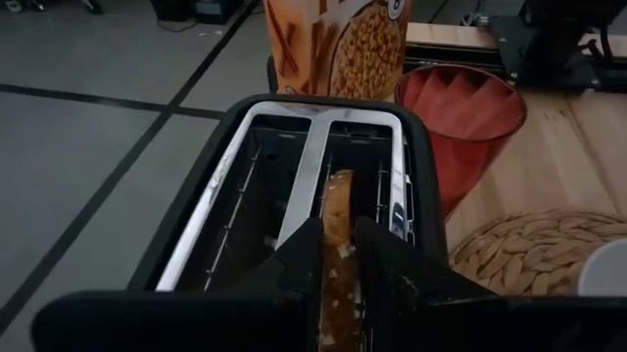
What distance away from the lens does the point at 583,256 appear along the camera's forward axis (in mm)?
304

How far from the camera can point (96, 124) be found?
1771 mm

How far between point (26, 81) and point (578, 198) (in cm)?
287.6

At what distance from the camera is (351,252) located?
0.352 feet

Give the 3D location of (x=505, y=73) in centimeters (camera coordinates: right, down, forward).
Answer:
(29.8, -16.6, 49.5)

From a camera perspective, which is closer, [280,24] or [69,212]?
[280,24]

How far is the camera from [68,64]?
221.2cm

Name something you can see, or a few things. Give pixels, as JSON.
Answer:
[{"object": "toaster", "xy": [293, 186]}]

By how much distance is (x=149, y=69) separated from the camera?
2.128 metres

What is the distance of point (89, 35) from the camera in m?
2.479

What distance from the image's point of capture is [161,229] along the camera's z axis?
5.63 inches

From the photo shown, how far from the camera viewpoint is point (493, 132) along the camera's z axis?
0.233m

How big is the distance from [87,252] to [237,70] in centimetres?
137.2

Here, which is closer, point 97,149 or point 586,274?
point 586,274

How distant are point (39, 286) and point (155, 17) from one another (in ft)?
7.707

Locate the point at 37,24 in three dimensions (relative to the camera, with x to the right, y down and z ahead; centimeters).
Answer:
(-231.2, -128.5, 261.6)

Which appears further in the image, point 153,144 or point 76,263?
point 153,144

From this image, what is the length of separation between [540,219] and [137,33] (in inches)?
116.44
